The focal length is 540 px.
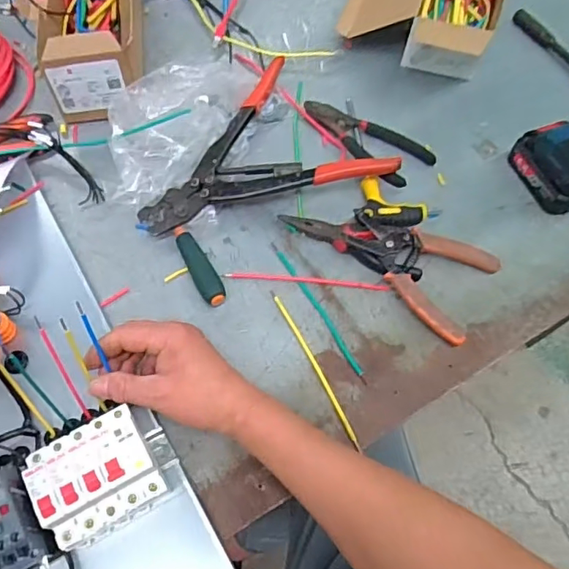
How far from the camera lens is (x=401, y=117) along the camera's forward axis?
66.4 centimetres

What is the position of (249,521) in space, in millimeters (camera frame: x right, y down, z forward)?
(-30, 200, 442)

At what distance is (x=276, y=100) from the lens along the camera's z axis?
0.643m

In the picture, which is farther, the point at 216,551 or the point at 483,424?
the point at 483,424

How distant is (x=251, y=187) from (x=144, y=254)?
0.132m

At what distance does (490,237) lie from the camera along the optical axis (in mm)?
589

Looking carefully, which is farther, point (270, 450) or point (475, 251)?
point (475, 251)

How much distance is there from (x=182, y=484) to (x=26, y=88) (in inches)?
20.89

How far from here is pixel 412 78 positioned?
0.687m

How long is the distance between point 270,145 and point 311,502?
39.2 cm

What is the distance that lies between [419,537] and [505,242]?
1.082 ft

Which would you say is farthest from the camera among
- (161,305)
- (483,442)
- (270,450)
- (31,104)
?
(483,442)

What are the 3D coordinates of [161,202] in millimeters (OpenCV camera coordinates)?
(-131, -86, 560)

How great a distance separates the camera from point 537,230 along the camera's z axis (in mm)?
590

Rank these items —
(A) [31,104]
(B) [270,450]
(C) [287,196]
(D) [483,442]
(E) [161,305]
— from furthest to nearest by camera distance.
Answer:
1. (D) [483,442]
2. (A) [31,104]
3. (C) [287,196]
4. (E) [161,305]
5. (B) [270,450]

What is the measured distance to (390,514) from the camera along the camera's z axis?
0.381 m

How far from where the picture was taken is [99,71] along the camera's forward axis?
579 mm

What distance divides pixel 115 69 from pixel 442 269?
0.406 meters

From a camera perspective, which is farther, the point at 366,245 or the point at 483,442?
the point at 483,442

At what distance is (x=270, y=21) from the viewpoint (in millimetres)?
724

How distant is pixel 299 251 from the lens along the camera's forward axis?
56.2 cm

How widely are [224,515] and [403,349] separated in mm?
223

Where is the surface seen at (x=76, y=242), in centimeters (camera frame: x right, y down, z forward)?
(-22.3, -4.5, 55.2)
